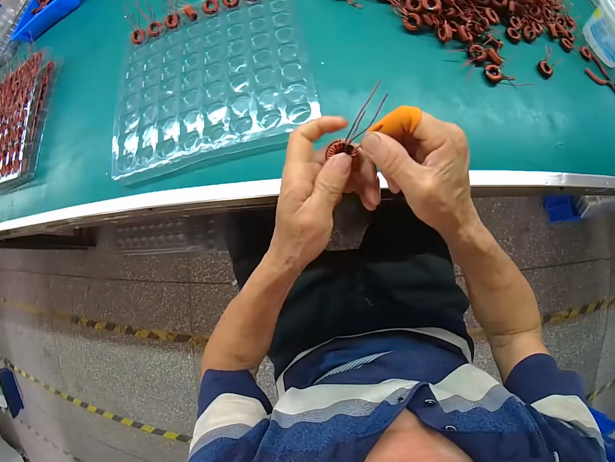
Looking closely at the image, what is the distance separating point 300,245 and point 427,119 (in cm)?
14.0

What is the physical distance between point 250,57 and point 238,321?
1.065ft

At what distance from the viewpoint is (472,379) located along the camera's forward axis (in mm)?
238

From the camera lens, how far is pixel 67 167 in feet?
1.208

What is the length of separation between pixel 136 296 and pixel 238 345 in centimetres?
100.7

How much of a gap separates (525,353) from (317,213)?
0.294 meters

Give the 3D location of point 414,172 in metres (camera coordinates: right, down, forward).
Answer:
(0.076, -0.041, 0.199)

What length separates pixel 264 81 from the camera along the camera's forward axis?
331 mm

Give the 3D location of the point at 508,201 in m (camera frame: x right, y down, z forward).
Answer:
(0.795, -0.116, 0.979)

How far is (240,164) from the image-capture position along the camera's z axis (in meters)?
0.345

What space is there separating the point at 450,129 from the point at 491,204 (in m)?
1.002

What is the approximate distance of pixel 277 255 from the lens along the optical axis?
10.40 inches

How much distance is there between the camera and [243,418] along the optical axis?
9.42 inches

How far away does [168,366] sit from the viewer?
1057mm

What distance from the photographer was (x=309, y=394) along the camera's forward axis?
0.289 metres

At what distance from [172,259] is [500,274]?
1107 mm

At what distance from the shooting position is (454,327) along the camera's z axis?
0.448 meters

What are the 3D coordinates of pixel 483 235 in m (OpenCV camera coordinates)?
(0.158, 0.004, 0.233)
